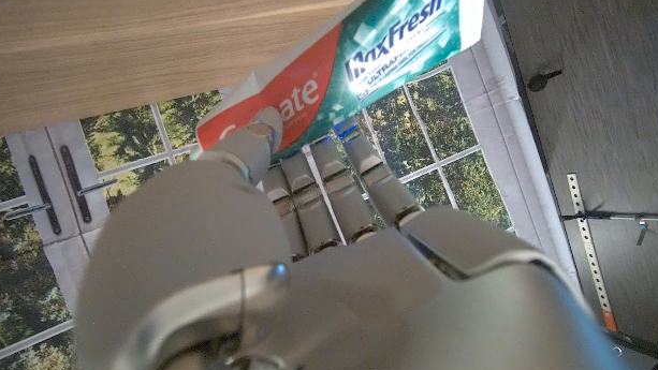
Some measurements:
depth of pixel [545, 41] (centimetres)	135
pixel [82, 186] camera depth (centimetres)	39
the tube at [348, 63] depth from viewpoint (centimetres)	11
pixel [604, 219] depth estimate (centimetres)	131
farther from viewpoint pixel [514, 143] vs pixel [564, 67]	pixel [564, 67]
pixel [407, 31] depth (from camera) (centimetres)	11
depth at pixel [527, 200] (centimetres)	59
